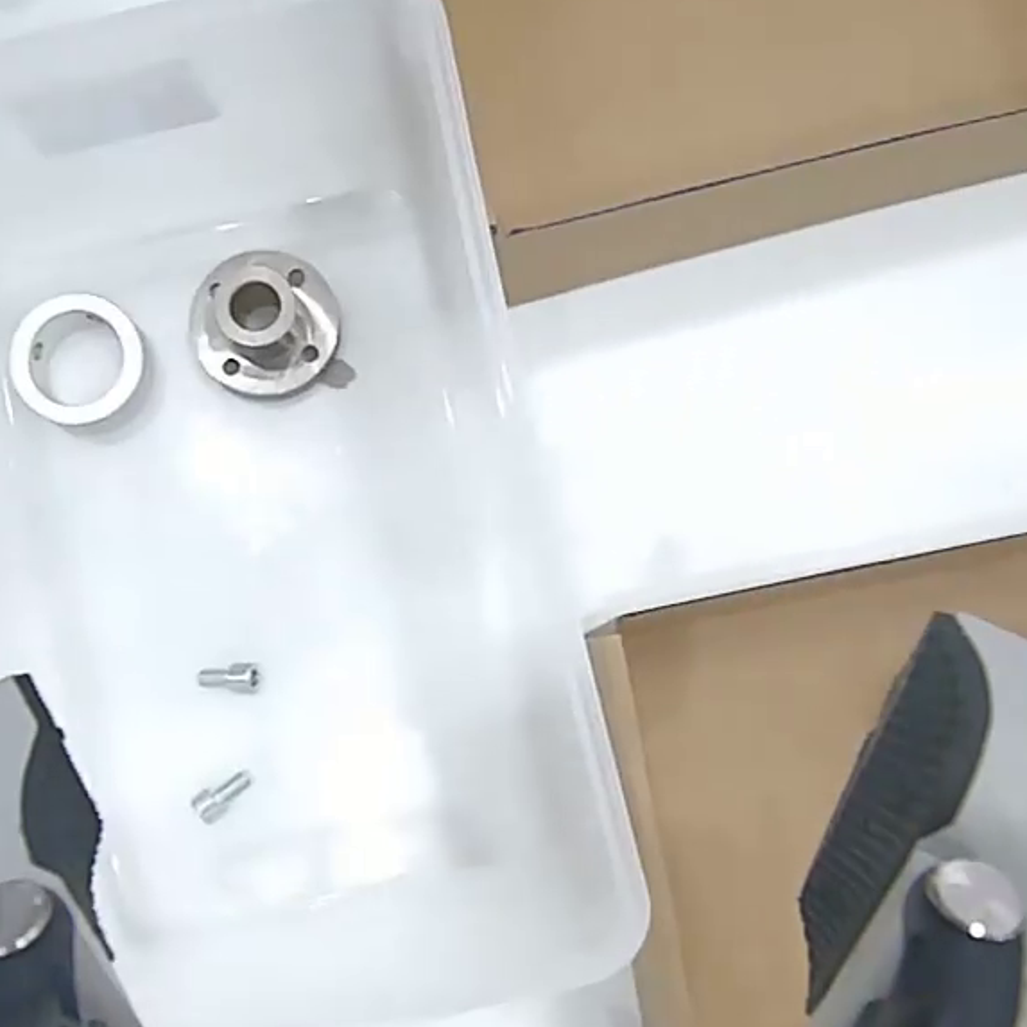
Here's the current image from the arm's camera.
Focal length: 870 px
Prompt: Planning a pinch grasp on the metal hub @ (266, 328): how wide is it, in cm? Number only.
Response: 5.6

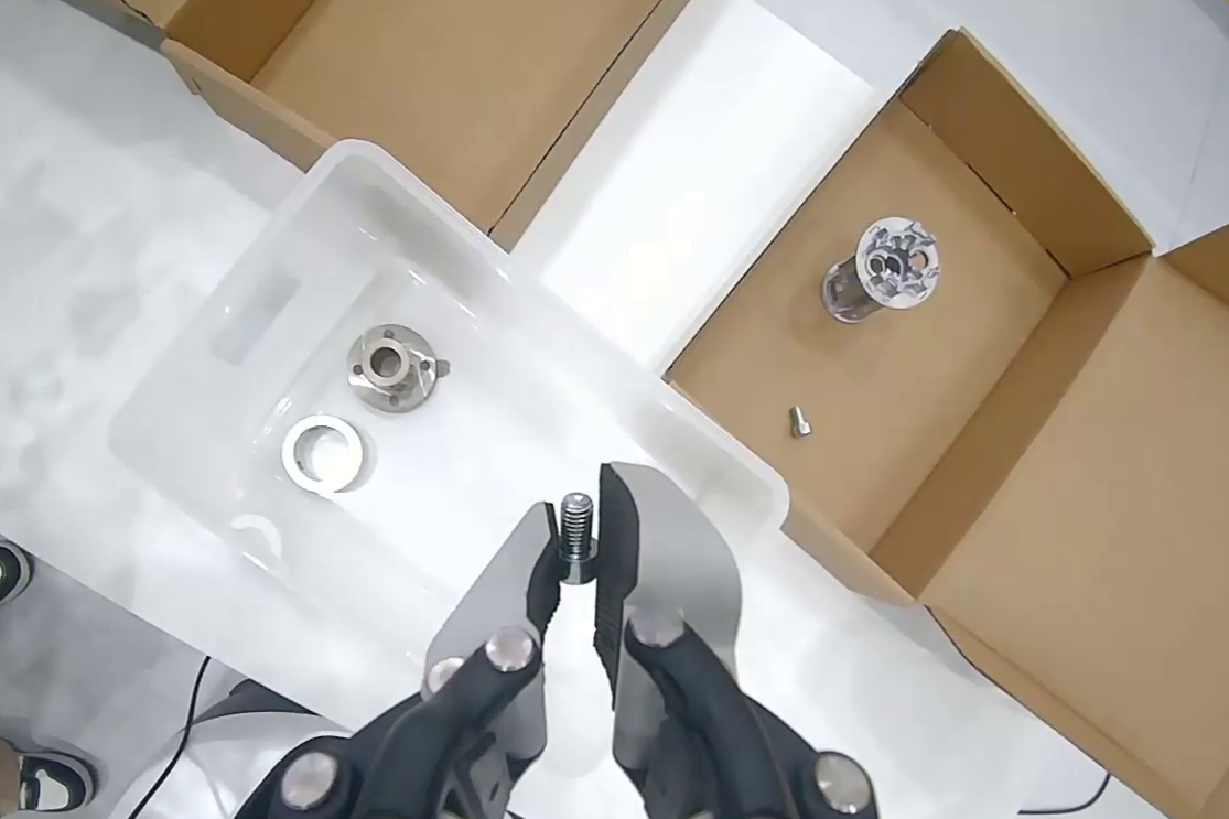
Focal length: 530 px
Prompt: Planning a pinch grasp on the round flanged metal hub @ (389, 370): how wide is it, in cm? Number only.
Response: 5.9

